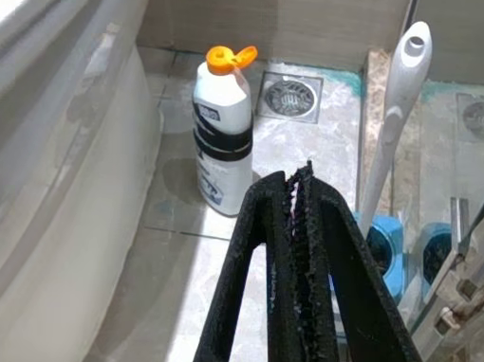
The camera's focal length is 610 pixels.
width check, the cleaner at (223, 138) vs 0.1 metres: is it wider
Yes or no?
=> no
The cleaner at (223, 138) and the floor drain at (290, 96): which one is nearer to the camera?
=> the cleaner
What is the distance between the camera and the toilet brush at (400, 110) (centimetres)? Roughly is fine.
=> 45 centimetres
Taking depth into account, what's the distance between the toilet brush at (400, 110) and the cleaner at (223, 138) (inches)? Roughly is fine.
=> 11 inches
